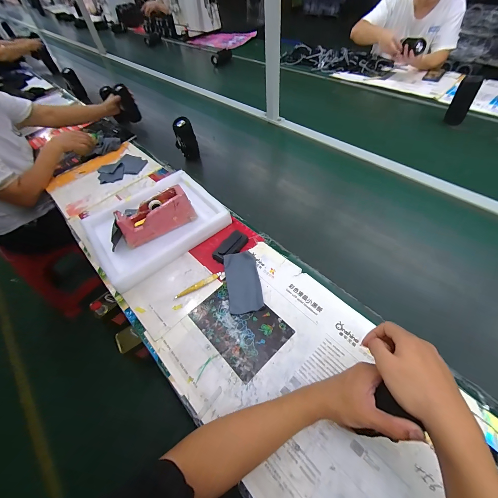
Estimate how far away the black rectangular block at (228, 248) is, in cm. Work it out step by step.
Edges: (244, 233), (216, 261)
Actual span ≈ 10.5 cm
Apparent span = √((244 − 216)² + (261 − 233)²) = 40 px
Focal length ≈ 250 px
Distance = focal length × actual span ÷ apparent span = 250 × 10.5 ÷ 40 = 65.6 cm
